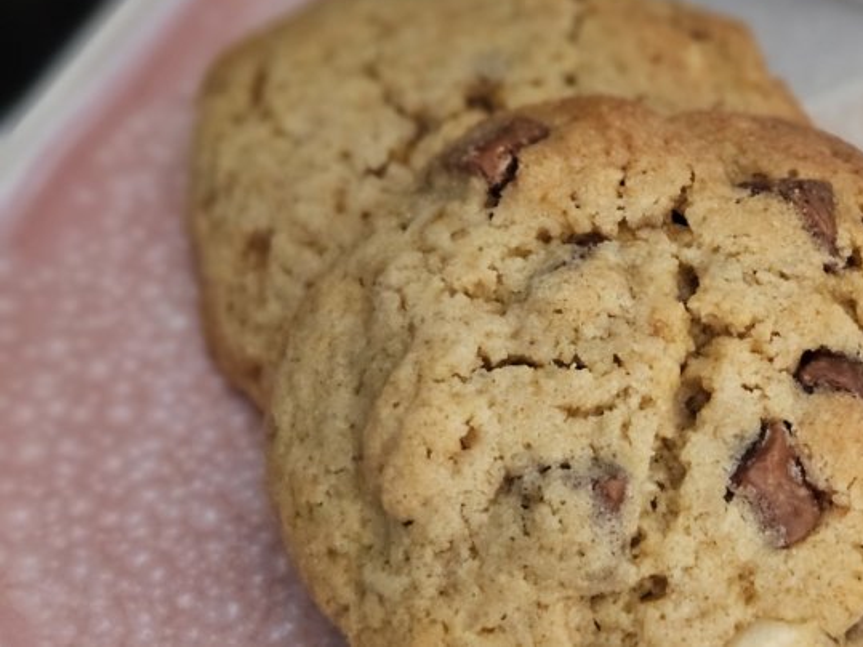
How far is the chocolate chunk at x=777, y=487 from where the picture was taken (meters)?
0.211 m.
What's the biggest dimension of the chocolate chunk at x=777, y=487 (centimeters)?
1.1 cm.
